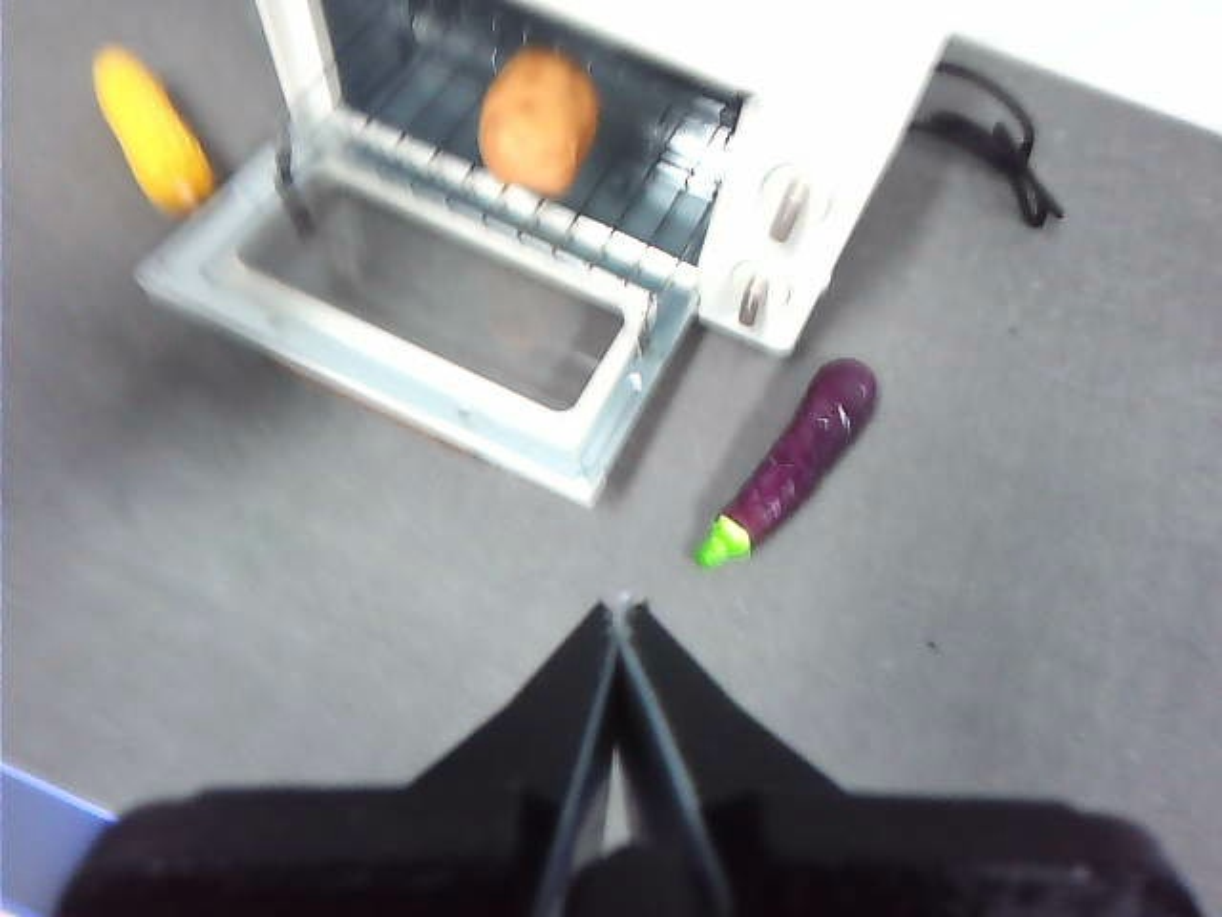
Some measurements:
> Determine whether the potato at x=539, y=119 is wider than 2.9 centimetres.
Yes.
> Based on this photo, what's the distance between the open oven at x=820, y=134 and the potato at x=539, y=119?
The straight-line distance between the open oven at x=820, y=134 and the potato at x=539, y=119 is 15.4 centimetres.
